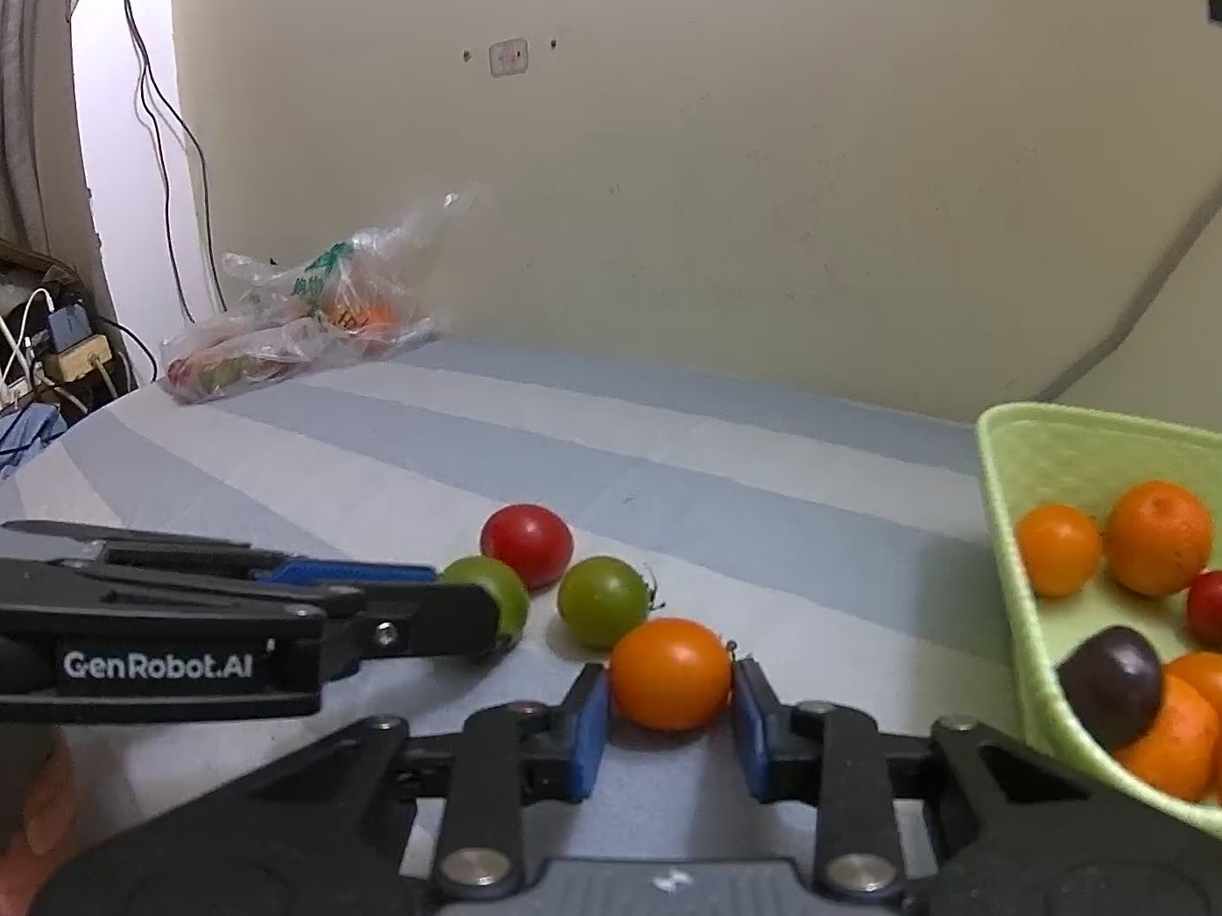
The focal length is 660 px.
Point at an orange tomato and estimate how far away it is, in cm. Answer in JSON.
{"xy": [671, 687], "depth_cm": 13.9}
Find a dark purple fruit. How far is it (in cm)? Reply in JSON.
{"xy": [1113, 687], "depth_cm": 10.3}
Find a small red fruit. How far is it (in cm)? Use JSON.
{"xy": [1214, 608], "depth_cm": 15.3}
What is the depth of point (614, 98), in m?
0.34
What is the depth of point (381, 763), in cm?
7.6
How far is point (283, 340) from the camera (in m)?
0.45
